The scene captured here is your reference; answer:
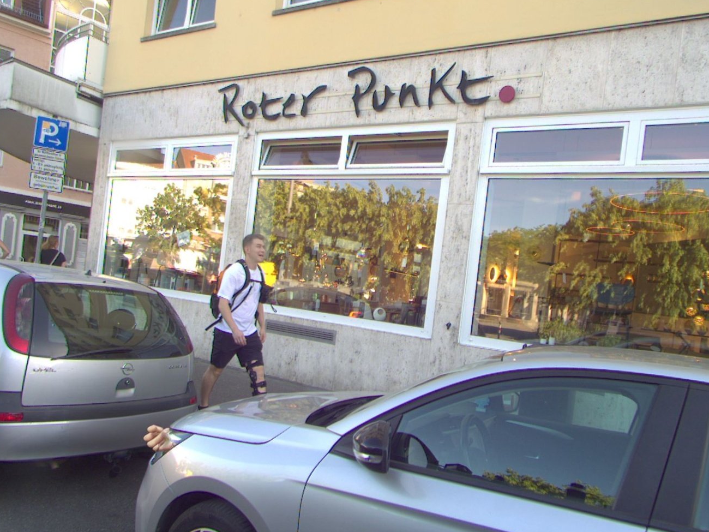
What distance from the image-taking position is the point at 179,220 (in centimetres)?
1174

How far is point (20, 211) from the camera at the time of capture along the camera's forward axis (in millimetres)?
24750

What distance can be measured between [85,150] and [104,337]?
9.12m

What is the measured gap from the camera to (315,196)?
1625 cm

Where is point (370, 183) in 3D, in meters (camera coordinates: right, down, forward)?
(0.23, -1.11, 7.64)

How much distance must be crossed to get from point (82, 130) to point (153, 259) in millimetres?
2651

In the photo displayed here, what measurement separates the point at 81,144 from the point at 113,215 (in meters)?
1.94

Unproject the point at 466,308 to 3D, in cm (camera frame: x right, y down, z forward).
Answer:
(133, 49, 638)

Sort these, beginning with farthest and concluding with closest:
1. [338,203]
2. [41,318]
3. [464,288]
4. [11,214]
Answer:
1. [11,214]
2. [338,203]
3. [464,288]
4. [41,318]

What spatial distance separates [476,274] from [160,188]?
24.8ft

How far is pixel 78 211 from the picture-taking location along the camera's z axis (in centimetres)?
2612

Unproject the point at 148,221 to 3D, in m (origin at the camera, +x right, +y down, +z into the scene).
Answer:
(-4.18, -0.86, 11.09)

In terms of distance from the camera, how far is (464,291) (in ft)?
20.9

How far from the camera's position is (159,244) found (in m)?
10.2

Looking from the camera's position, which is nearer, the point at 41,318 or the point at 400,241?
the point at 41,318

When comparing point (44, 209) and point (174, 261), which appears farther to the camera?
point (44, 209)

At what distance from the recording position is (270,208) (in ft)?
28.4

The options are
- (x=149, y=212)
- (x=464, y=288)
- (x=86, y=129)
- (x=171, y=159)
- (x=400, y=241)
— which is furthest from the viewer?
(x=400, y=241)

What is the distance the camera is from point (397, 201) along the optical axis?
12006 millimetres

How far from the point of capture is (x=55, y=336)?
3.67 m

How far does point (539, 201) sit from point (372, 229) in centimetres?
1124

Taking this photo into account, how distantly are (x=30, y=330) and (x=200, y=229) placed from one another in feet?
41.1

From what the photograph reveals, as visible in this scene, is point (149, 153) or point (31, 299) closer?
point (31, 299)
